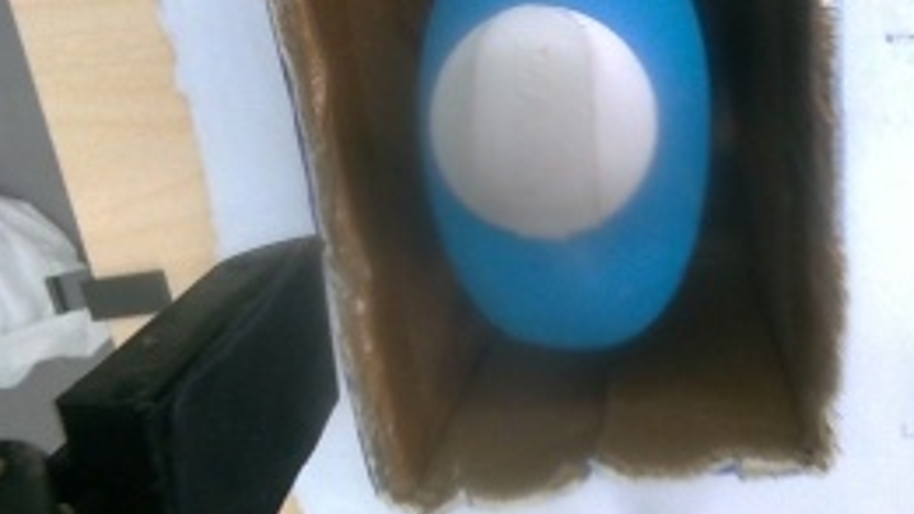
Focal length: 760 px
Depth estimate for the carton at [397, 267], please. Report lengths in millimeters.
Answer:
around 174 millimeters
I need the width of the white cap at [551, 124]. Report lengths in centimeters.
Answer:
around 3.2 centimeters
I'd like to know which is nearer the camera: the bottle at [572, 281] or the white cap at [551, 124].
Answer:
the white cap
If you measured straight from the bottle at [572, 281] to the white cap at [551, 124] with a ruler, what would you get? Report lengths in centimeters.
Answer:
around 4.1 centimeters
